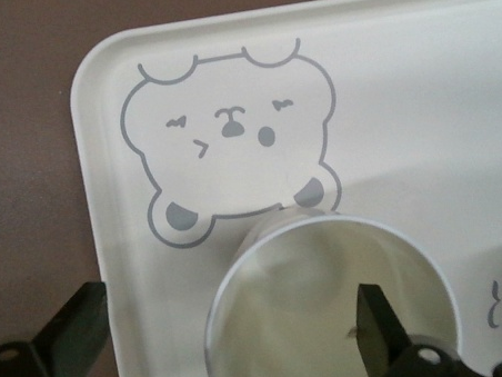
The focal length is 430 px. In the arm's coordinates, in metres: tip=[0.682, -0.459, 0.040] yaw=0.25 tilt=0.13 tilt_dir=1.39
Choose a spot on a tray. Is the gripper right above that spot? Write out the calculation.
Tray: at (455, 96)
Spot straight below the gripper: (231, 307)
Gap right in the image ~ 0.112 m
Gap up in the image ~ 0.086 m
Image right, in the arm's axes = (cos(yaw), sin(yaw)) = (cos(0.25), sin(0.25)) = (0.969, 0.247)
Image up, in the arm's axes = (-sin(yaw), cos(yaw)) = (-0.247, 0.969)
Move = gap right * image right + gap up * image up = 0.112 * (0.969, 0.247) + 0.086 * (-0.247, 0.969) = (0.087, 0.111) m
Target = tip + move = (0.682, -0.459) + (0.087, 0.111) = (0.769, -0.348) m
Length of the move = sqrt(0.087**2 + 0.111**2) = 0.141 m
Lined up (within 0.02 m)? 0.141 >= 0.02, so no
